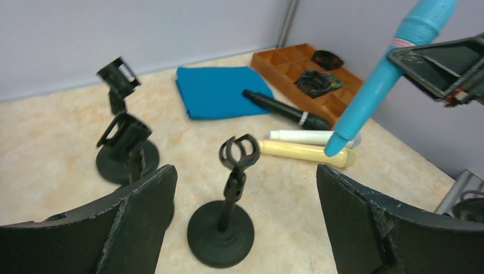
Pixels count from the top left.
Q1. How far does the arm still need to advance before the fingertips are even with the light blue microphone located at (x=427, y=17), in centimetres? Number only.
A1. 20.7

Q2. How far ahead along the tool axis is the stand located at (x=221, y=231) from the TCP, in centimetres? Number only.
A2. 5.8

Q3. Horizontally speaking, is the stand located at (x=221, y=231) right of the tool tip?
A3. no

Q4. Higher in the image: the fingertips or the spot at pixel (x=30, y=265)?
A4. the fingertips

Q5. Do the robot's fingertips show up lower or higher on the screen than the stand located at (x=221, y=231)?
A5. higher

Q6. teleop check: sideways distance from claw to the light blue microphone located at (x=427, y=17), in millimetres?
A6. 210 right

